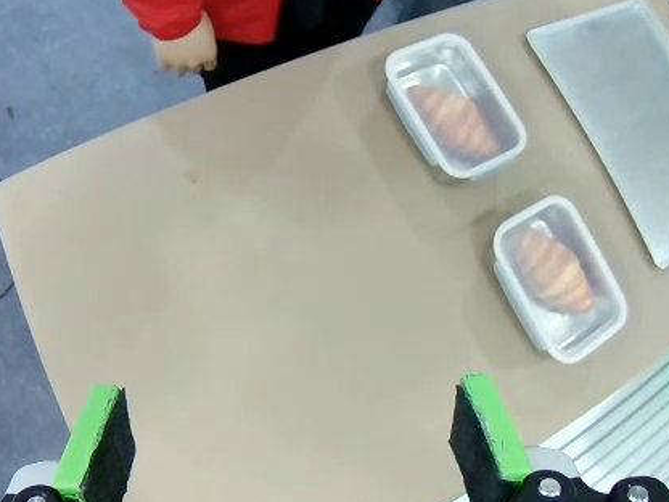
Operator: What depth does the camera see the perforated metal tray near (647, 121) at in cm?
Robot: 83.4 centimetres
Operator: Work out how far the spot at (332, 181) is from the camera's viewpoint. (Unit: cm)
Robot: 73.2 centimetres
Operator: What distance is the spot at (307, 97) from the camera at in cm?
Robot: 75.5 centimetres
Operator: Estimate how far from the lens the spot at (269, 213) is. (Unit: cm)
Robot: 70.8 centimetres
Operator: The perforated metal tray near (647, 121) is how far from the spot at (41, 124) in cm?
Robot: 160.2 centimetres
